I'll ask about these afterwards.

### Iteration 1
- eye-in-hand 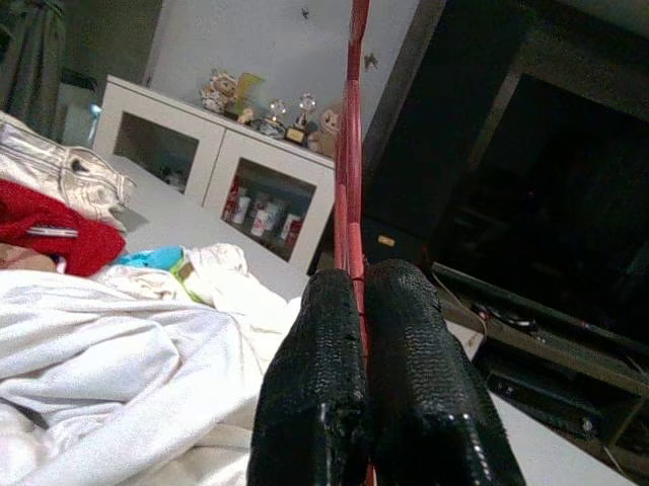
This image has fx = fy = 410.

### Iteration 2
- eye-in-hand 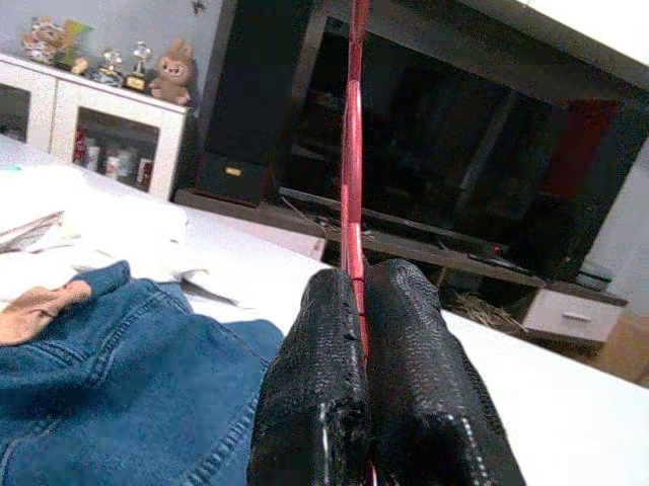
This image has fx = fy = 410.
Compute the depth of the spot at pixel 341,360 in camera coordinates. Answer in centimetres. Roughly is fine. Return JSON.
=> {"estimate_cm": 6}
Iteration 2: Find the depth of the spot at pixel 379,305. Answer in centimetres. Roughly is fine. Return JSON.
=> {"estimate_cm": 8}
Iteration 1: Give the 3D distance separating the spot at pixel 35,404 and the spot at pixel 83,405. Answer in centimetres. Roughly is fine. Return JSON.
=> {"estimate_cm": 3}
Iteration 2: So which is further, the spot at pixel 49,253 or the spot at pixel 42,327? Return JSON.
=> {"estimate": "spot at pixel 49,253"}
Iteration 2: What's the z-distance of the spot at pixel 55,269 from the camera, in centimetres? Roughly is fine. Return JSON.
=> {"estimate_cm": 39}
